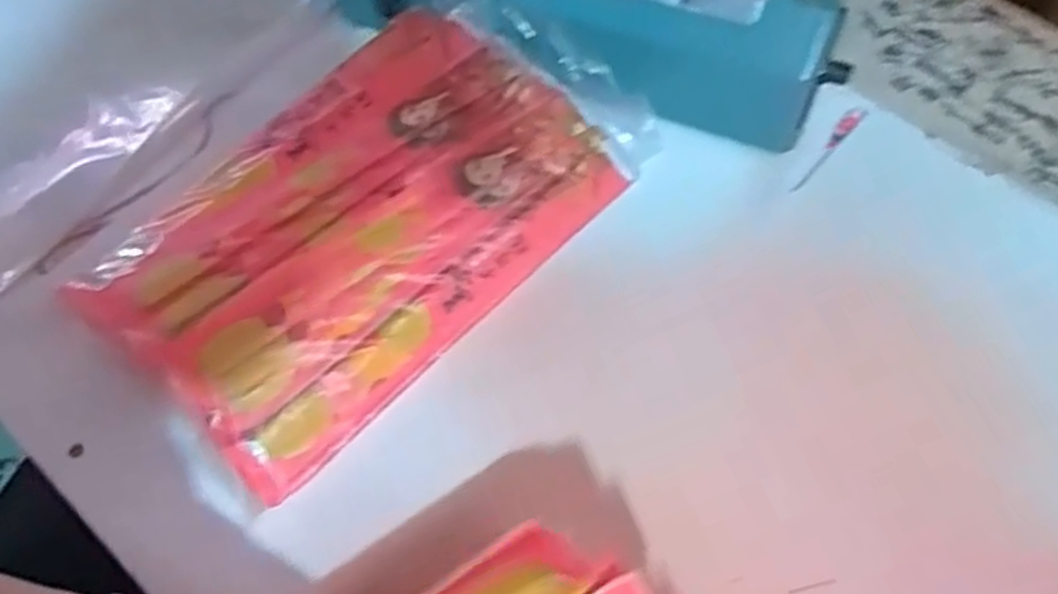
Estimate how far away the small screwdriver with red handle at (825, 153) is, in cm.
51.0
